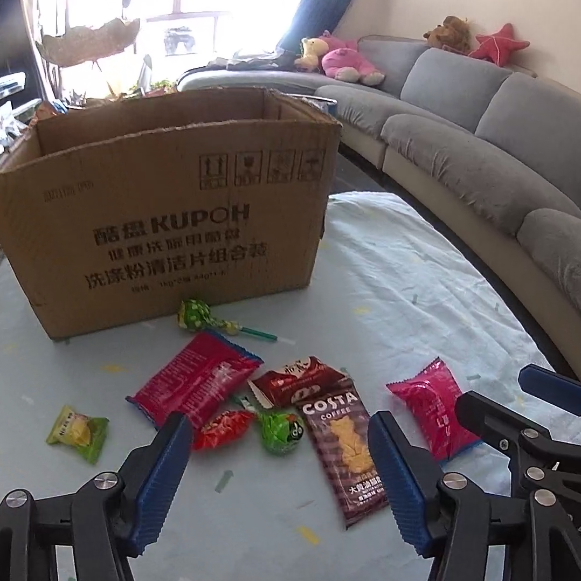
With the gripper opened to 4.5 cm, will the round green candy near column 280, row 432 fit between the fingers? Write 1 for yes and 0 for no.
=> 1
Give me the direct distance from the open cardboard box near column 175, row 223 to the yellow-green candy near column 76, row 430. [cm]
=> From the open cardboard box near column 175, row 223 to the yellow-green candy near column 76, row 430 it is 14.5 cm.
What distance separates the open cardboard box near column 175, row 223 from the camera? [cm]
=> The open cardboard box near column 175, row 223 has a depth from the camera of 19.5 cm.
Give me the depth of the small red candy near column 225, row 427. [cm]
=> The distance from the camera to the small red candy near column 225, row 427 is 18.0 cm.
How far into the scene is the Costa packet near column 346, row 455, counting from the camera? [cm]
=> The z-distance from the camera to the Costa packet near column 346, row 455 is 18.6 cm.
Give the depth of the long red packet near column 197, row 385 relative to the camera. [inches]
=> From the lens, the long red packet near column 197, row 385 is about 7.8 in away.
